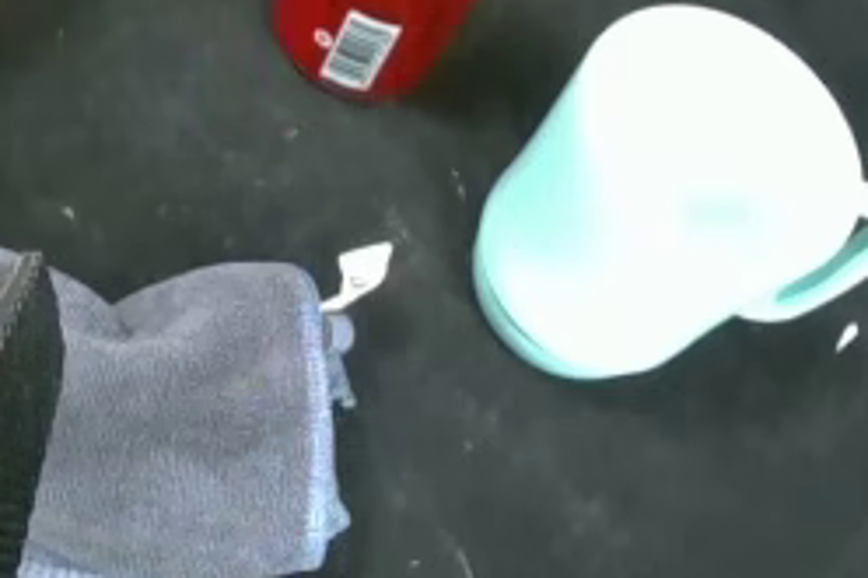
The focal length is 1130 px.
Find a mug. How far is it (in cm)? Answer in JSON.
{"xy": [691, 215], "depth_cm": 28.1}
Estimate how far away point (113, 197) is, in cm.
32.2
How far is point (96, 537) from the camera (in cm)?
25.9
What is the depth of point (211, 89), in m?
0.35
